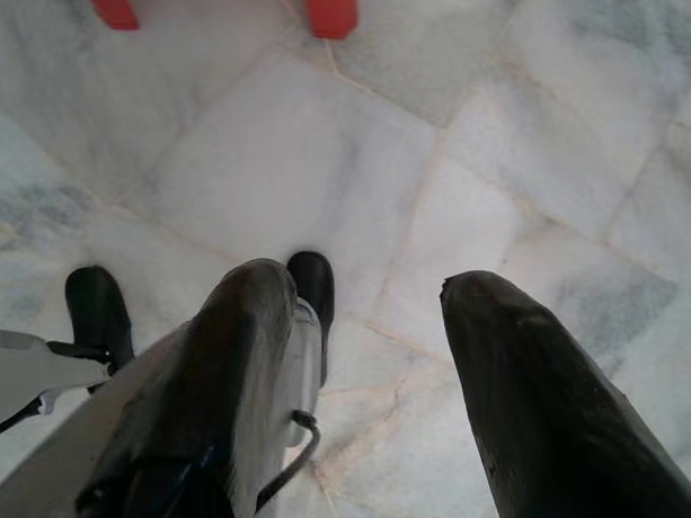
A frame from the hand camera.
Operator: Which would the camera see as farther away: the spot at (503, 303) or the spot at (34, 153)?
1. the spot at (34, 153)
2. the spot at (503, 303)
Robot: 1. the spot at (34, 153)
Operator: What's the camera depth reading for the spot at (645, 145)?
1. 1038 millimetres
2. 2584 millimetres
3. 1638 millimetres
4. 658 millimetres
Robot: 4. 658 millimetres
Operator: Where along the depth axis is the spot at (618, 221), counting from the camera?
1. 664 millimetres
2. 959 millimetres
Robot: 1. 664 millimetres
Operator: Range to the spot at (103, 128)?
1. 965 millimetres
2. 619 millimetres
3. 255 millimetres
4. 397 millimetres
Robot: 2. 619 millimetres
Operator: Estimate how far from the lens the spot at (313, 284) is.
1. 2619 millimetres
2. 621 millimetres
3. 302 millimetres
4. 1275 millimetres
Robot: 2. 621 millimetres
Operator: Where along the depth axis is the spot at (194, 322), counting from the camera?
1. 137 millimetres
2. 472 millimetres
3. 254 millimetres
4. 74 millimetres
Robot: 4. 74 millimetres
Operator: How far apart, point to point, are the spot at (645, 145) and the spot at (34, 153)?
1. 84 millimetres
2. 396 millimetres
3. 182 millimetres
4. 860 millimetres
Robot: 4. 860 millimetres
